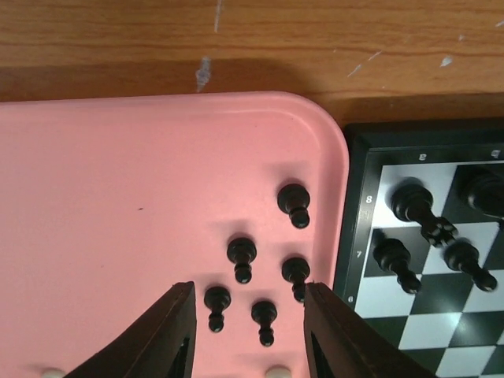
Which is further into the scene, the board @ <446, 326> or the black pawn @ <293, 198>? board
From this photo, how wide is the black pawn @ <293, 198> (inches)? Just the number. 0.5
